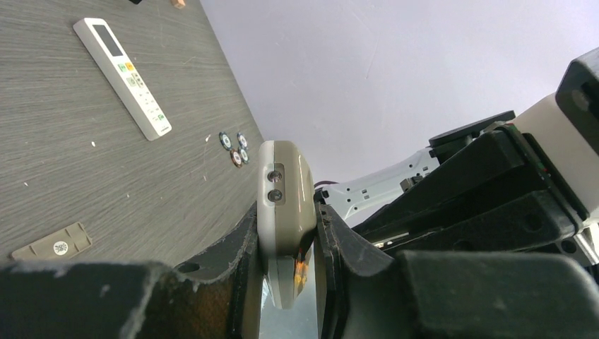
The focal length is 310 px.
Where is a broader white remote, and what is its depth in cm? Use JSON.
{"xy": [92, 30], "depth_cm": 34.0}
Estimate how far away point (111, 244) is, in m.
0.285
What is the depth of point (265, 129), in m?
0.844
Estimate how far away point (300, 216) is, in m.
0.106
